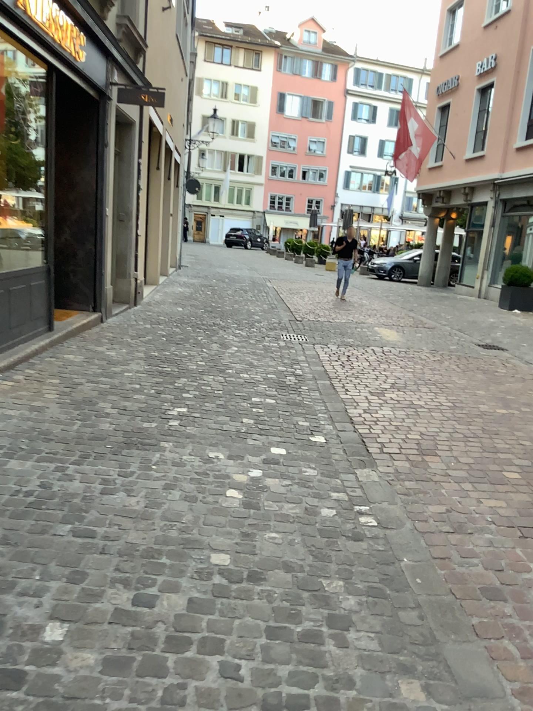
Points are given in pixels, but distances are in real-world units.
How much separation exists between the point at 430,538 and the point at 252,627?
3.64 ft

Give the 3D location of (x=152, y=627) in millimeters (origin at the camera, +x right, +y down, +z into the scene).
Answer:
(-371, 920, 1934)

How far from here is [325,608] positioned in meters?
2.16

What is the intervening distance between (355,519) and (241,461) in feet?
2.74

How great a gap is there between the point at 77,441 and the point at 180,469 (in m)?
0.68

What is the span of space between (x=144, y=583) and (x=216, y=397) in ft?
8.36

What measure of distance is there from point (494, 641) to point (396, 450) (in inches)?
72.7

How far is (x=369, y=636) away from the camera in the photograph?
2.03 metres

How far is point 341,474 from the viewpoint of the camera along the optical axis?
3.41 meters

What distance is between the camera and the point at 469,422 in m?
4.46

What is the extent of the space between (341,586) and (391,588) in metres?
0.20

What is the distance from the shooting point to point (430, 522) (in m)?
2.91

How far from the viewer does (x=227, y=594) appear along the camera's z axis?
2170 mm

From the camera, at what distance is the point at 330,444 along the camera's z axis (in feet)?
12.8

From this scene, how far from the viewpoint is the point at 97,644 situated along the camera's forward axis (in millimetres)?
1831

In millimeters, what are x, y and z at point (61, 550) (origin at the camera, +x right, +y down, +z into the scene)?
(-805, 796, 2316)

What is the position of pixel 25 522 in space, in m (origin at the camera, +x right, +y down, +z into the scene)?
(-1.02, 0.74, 2.49)

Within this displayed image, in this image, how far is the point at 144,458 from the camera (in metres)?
3.34
